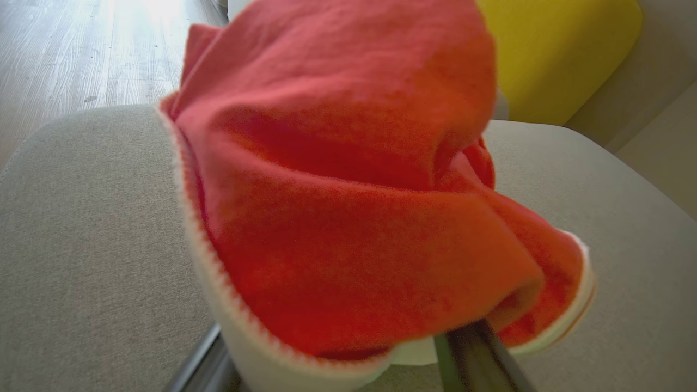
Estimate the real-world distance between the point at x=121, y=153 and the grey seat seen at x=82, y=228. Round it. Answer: 7 centimetres
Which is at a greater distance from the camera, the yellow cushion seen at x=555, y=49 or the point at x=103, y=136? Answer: the yellow cushion seen at x=555, y=49
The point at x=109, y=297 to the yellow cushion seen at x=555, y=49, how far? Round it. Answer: 91 centimetres
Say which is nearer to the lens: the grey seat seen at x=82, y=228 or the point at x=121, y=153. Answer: the grey seat seen at x=82, y=228
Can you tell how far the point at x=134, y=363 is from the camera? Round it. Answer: 12 centimetres
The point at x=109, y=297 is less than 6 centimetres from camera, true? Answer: no
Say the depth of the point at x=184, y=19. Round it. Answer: 126 centimetres
